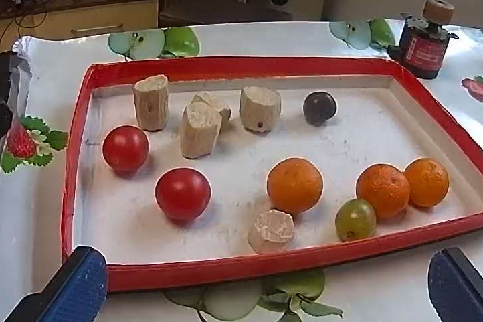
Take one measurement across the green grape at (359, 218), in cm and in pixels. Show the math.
Physical size ≈ 2.5 cm
Edge pixels: (334, 222), (375, 217)
Size in the image = √((375 − 334)² + (222 − 217)²) = 41 px
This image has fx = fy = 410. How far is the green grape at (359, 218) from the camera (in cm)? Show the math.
Distance = focal length × physical size ÷ size in the image = 410 × 2.5 ÷ 41 = 25.0 cm
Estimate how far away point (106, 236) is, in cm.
22.7
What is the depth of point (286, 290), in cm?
21.8
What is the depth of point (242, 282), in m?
0.22
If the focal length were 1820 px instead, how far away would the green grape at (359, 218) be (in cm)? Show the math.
Distance = focal length × physical size ÷ size in the image = 1820 × 2.5 ÷ 41 = 111.0 cm
